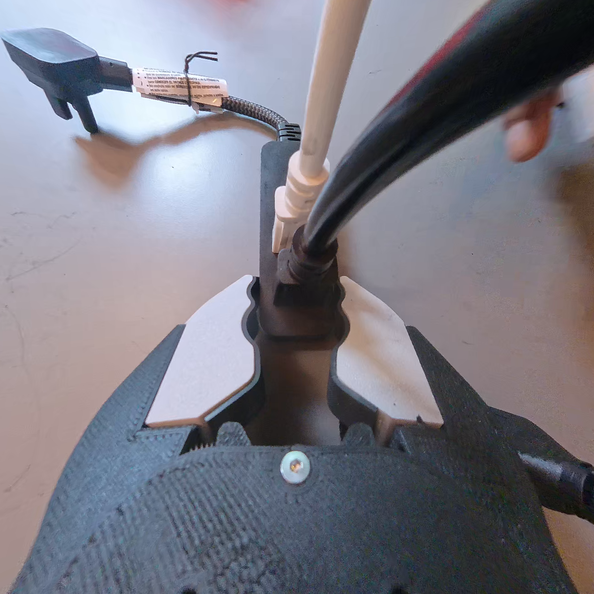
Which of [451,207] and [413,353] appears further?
[451,207]

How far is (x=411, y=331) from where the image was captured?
9.1cm

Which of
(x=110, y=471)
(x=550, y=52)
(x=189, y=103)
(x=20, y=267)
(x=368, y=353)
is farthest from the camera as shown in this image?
(x=189, y=103)

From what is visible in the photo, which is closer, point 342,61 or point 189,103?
point 342,61

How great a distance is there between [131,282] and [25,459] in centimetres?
9.6

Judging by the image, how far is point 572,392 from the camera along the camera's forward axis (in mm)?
148

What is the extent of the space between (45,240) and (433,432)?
213mm

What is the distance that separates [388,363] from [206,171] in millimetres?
167

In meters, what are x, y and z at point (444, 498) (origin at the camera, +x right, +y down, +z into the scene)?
(0.027, 0.037, 0.046)

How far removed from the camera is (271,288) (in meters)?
0.123

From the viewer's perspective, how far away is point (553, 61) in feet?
0.096

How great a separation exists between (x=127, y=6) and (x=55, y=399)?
305 millimetres

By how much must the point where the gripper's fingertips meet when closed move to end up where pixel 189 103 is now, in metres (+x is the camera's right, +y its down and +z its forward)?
(-0.074, -0.124, 0.027)

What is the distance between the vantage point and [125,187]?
16.2 cm

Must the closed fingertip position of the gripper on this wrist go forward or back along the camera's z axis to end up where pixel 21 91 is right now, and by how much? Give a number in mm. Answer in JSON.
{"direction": "forward", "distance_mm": 31}

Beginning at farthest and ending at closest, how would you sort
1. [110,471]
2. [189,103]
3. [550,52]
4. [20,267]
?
[189,103], [20,267], [110,471], [550,52]

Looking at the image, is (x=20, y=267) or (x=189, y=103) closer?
(x=20, y=267)

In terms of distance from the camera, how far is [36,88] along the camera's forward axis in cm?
17.7

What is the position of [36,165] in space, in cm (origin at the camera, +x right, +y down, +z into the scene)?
(-16.8, -8.5, 16.1)

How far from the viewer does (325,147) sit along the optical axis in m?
0.072

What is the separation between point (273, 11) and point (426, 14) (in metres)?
0.144

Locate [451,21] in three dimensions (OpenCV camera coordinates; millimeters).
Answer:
(145, -258, 234)

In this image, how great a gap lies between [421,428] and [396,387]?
0.46 inches

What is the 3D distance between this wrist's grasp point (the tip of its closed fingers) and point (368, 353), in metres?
0.073

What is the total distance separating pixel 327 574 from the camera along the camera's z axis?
0.038 metres

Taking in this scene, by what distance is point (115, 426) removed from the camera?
60 millimetres

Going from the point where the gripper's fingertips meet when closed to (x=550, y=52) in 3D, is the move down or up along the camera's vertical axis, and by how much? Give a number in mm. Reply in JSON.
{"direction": "up", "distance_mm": 19}
